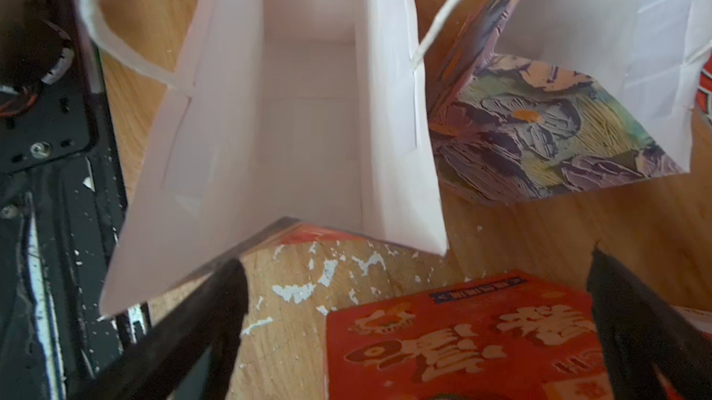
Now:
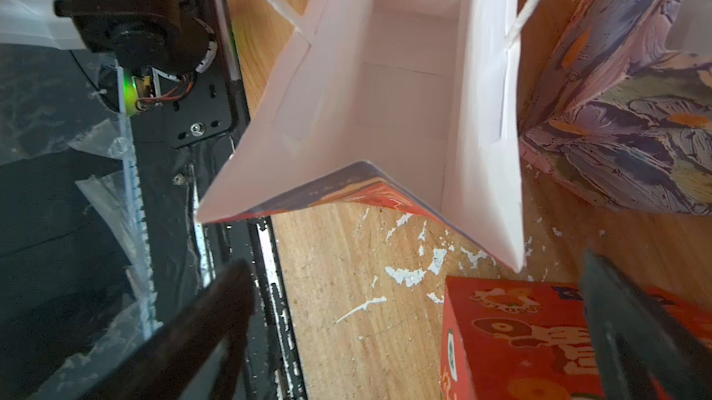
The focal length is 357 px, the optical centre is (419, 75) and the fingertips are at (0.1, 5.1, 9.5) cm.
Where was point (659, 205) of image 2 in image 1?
[517, 194]
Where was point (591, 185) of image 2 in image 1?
[467, 183]
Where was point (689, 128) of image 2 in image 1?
[527, 122]
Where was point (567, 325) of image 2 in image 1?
[436, 329]
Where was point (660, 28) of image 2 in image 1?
[493, 38]
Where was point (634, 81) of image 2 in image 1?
[479, 81]
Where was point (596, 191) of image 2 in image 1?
[471, 189]
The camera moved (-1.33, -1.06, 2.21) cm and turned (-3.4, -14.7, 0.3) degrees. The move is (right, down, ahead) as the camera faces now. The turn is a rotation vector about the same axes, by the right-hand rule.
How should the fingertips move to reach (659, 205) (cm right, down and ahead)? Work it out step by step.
Same point in image 1: (517, 194)
Lens distortion: small
Corrected for the turn = (517, 194) rotated by (3.4, 14.7, -0.3) degrees = (623, 182)
Parallax in x = 623 - 659 = -36 px
Pixels from centre = 623 - 419 = 204 px
Depth = (focal length * move right - pixels from centre * move ahead) / parallax = (357 * (-1.33) - 204 * 2.21) / (-36) = (-474.81 - 450.84) / (-36) = -925.65 / (-36) = 25.7 cm
Right of the camera ≈ 17.4 cm
Down from the camera ≈ 8.8 cm
From the fingertips = (right, down, depth) - fingertips = (17.4, 8.8, 25.7) - (0.1, 5.1, 9.5) = (17.3, 3.7, 16.2) cm
If I closed now, would that point be between the fingertips? no
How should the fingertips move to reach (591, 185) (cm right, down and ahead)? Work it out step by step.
Same point in image 1: (467, 183)
Lens distortion: small
Corrected for the turn = (467, 183) rotated by (3.4, 14.7, -0.3) degrees = (565, 166)
Parallax in x = 565 - 591 = -26 px
Pixels from centre = 565 - 419 = 146 px
Depth = (focal length * move right - pixels from centre * move ahead) / parallax = (357 * (-1.33) - 146 * 2.21) / (-26) = (-474.81 - 322.66) / (-26) = -797.47 / (-26) = 30.7 cm
Right of the camera ≈ 14.9 cm
Down from the camera ≈ 8.9 cm
From the fingertips = (right, down, depth) - fingertips = (14.9, 8.9, 30.7) - (0.1, 5.1, 9.5) = (14.8, 3.8, 21.2) cm
If I closed now, would that point be between the fingertips? no
